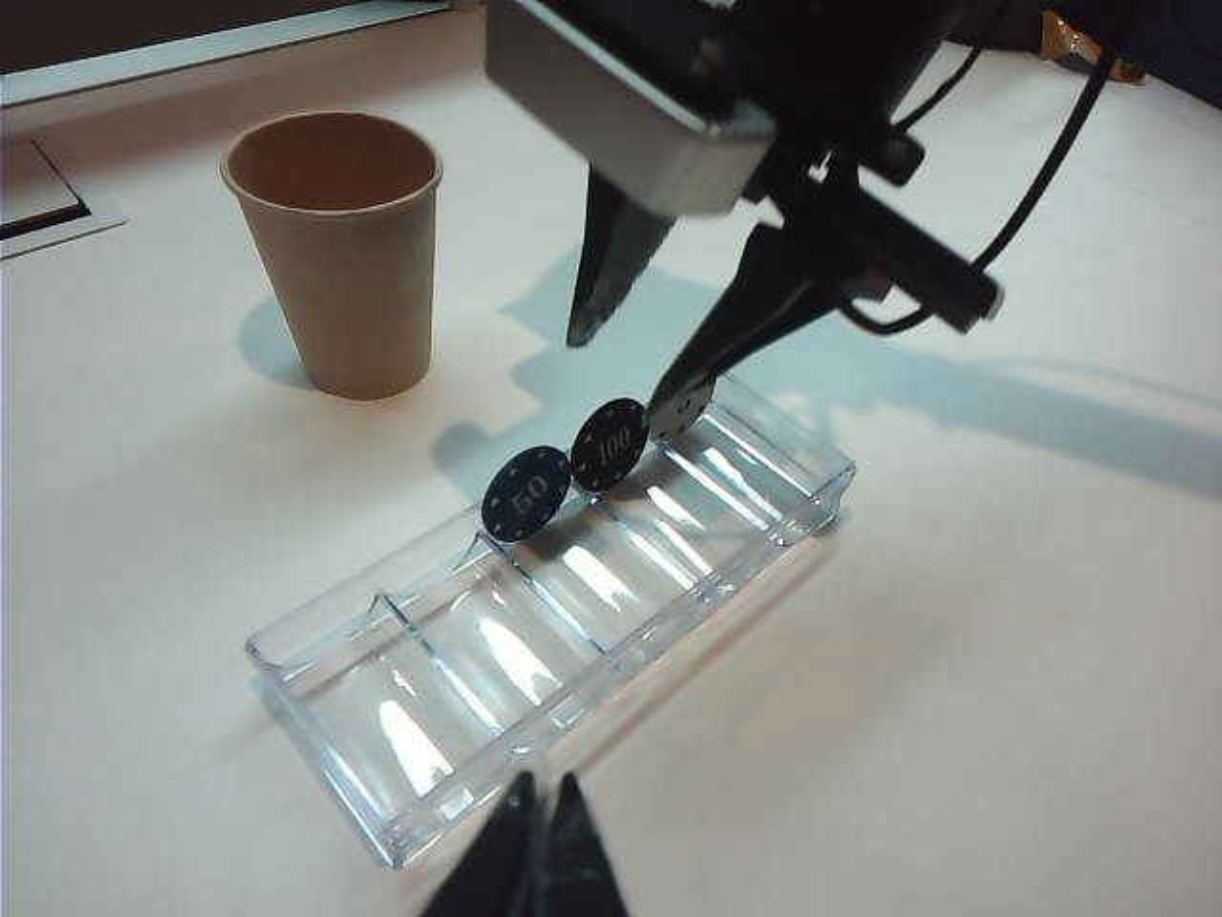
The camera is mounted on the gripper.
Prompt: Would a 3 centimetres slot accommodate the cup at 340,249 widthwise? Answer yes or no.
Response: No

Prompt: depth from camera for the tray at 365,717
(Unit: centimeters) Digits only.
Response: 26.1

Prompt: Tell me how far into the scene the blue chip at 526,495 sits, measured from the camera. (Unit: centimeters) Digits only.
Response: 29.9

